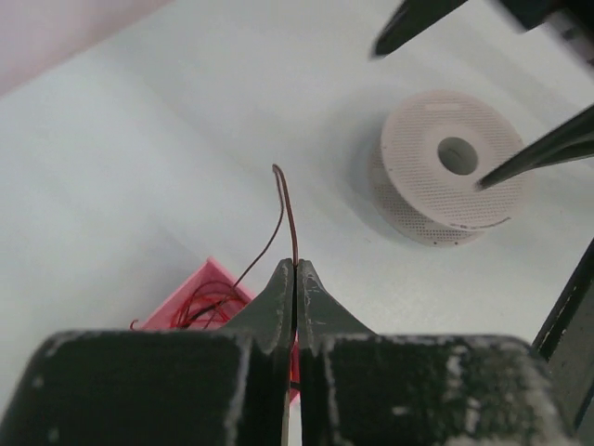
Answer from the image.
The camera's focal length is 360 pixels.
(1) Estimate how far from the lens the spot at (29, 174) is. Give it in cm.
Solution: Somewhere near 43.6 cm.
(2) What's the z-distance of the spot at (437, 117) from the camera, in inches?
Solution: It's roughly 18.4 in from the lens.
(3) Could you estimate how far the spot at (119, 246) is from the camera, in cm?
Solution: Estimated at 41.8 cm.
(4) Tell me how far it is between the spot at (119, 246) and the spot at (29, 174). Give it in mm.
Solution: My estimate is 148 mm.
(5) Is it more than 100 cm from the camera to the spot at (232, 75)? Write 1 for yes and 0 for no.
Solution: 0
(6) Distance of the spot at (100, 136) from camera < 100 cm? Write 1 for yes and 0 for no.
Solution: 1
